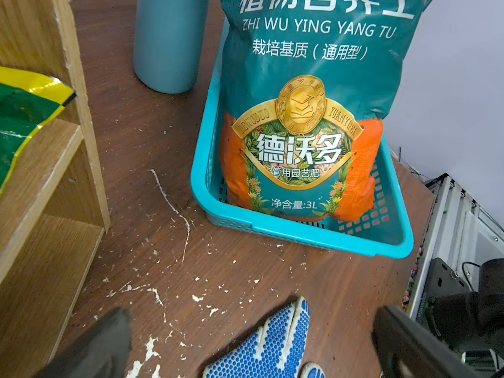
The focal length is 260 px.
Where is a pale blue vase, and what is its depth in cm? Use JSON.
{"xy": [170, 27], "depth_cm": 33.5}
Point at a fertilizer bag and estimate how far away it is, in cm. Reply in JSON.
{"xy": [303, 79], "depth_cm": 24.1}
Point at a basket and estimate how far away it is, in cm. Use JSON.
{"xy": [295, 232], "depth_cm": 25.2}
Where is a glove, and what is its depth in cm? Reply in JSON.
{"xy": [267, 357], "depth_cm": 26.7}
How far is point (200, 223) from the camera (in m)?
0.329
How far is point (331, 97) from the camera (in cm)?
24.9
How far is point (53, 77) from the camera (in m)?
0.122
